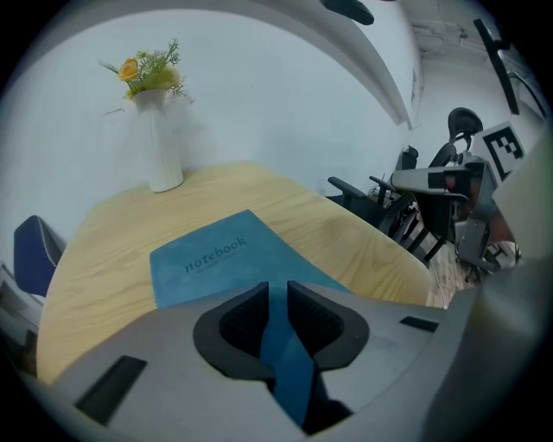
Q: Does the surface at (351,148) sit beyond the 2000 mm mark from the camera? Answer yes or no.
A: No.
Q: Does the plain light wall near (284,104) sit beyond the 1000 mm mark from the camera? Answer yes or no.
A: No.
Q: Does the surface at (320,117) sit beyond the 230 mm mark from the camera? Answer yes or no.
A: Yes.
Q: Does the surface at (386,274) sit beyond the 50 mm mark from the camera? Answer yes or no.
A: Yes.
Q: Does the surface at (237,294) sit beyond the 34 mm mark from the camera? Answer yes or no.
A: Yes.
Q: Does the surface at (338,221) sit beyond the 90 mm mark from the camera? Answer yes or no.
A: Yes.
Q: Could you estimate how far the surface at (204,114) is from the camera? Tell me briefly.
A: Looking through the camera, the surface at (204,114) is about 324 mm away.
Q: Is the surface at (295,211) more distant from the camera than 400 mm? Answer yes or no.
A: No.
